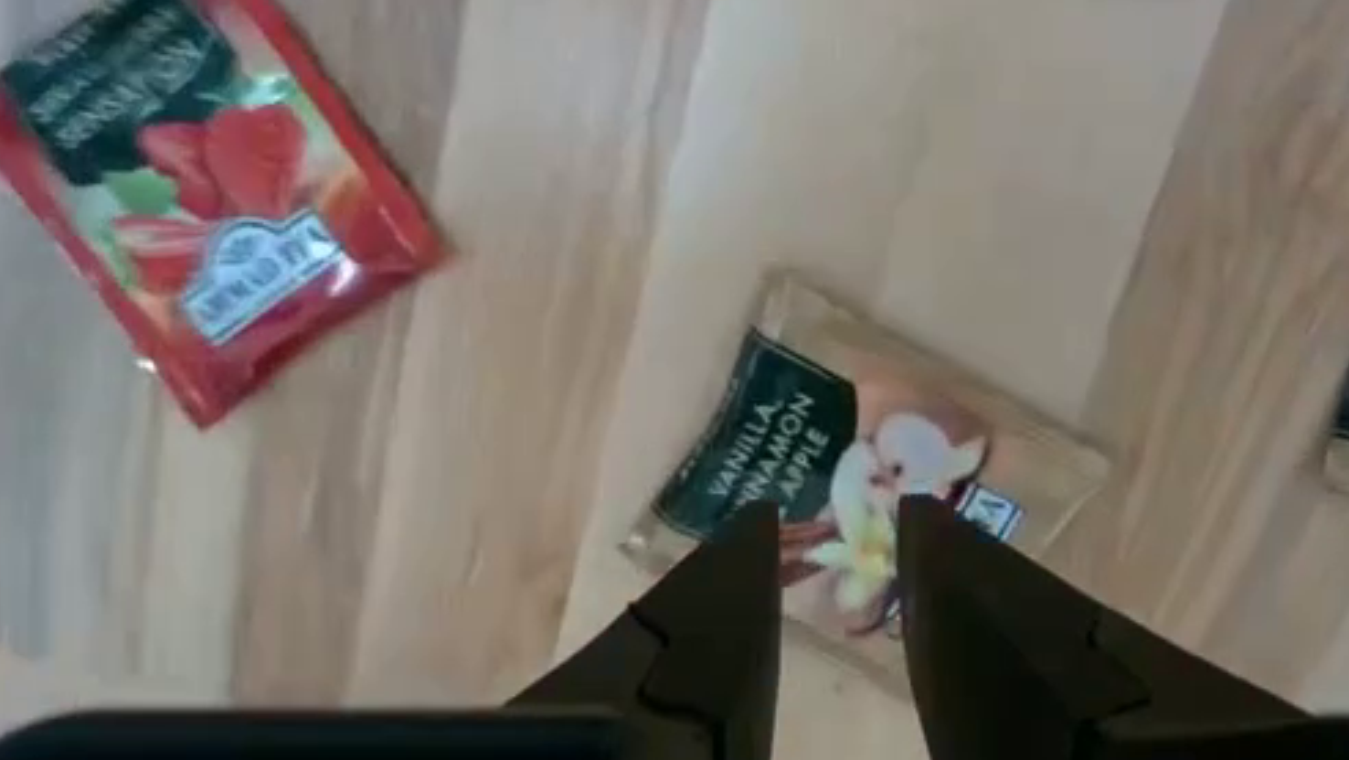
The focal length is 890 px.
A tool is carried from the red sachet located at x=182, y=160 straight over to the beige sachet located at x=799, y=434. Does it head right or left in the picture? right
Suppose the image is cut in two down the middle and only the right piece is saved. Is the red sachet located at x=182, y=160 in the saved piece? no
